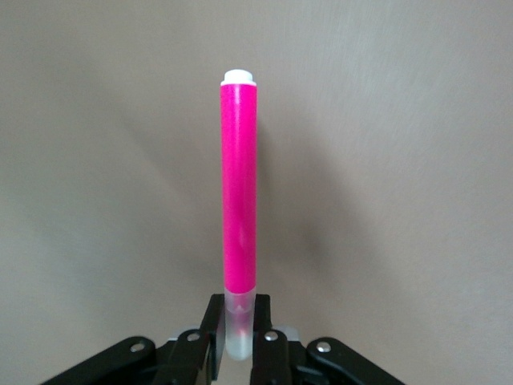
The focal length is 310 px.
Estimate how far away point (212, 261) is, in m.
0.247
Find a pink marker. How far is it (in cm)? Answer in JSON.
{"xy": [237, 86], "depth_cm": 11.6}
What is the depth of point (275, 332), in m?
0.120
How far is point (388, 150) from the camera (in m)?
0.204
